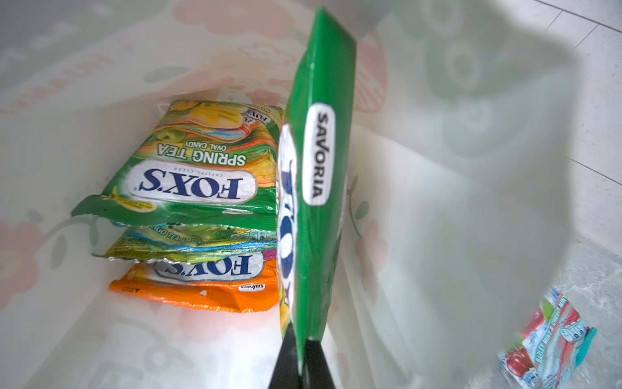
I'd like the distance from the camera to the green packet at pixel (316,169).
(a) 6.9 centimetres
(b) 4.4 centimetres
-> a
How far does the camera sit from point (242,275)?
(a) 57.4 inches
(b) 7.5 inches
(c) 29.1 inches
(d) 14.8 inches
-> b
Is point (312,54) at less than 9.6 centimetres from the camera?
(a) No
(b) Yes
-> b
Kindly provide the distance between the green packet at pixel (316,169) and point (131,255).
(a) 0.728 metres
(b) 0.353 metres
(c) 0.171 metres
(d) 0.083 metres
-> c
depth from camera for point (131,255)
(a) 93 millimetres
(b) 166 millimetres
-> b
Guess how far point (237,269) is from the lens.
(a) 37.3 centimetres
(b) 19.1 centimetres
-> b
